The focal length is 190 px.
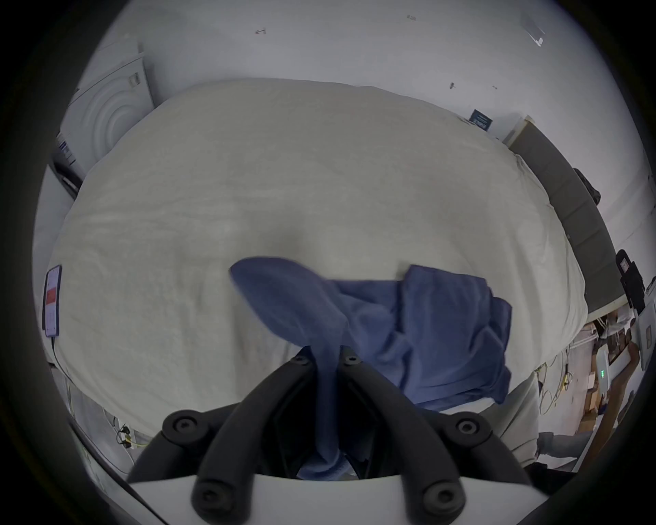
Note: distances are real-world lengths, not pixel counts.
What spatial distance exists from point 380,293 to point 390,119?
0.553m

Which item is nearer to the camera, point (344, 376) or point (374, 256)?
point (344, 376)

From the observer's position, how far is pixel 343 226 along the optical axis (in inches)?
10.97

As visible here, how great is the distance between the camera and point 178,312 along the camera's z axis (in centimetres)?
19.2

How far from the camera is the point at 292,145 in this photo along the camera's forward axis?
0.338 meters

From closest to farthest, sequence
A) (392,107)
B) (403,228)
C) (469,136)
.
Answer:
(403,228) < (392,107) < (469,136)

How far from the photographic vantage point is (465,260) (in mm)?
296

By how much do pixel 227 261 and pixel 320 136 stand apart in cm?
32.6

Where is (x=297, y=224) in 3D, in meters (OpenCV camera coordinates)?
(-0.044, -0.055, 0.267)

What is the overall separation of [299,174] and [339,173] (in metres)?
0.071

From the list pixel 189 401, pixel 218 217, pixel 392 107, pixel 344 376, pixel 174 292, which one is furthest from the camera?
pixel 392 107

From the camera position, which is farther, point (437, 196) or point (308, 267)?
point (437, 196)

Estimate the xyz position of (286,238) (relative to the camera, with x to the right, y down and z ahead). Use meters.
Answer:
(-0.056, -0.034, 0.257)

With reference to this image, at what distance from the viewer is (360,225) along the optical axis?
0.285 meters

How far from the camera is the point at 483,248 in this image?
0.318 m

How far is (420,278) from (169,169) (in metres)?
0.502

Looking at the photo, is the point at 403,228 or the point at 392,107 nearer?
the point at 403,228

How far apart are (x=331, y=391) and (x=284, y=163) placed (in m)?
0.344

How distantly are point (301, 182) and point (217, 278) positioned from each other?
19.8 cm

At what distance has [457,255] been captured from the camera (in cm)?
29.6

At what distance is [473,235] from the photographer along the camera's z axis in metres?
0.325

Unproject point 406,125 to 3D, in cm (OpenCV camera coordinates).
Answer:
(24.3, -42.9, 47.5)

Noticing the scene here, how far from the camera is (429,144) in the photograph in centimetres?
44.6
